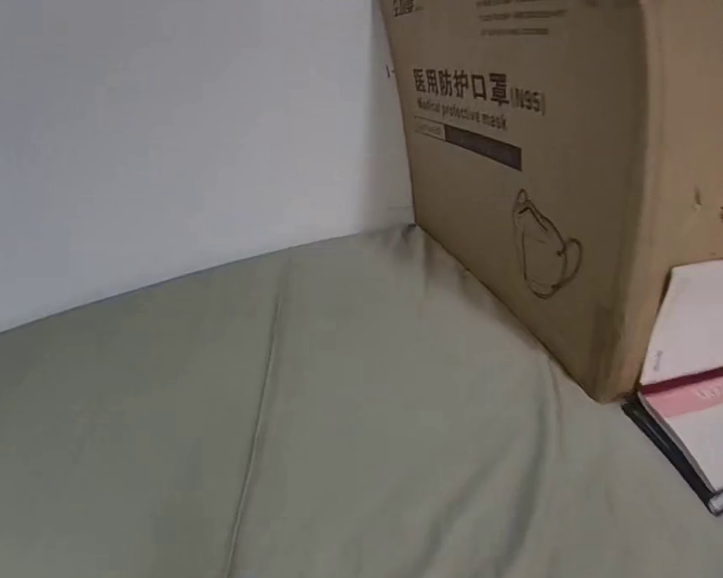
<question>The spot at column 548, row 539 and the spot at column 307, row 271: which is further from the camera?</question>
<answer>the spot at column 307, row 271</answer>
<question>By how much does the camera's distance to the spot at column 542, row 295 exceed its distance to the spot at column 250, row 449?</question>
<answer>5.7 in</answer>
<question>I'd like the distance from the camera to the spot at column 551, row 253.</question>
<answer>22.2 in</answer>
<question>The spot at column 82, row 281 and the spot at column 383, row 359: which of them is farther from the lens?</question>
<answer>the spot at column 82, row 281</answer>
<question>What's the spatial distance between the spot at column 551, row 253 and the spot at column 383, row 359?</question>
<answer>9.6 in</answer>
<question>Say how far the spot at column 250, row 449 is from the spot at column 82, row 281.</question>
<answer>24.8 in</answer>
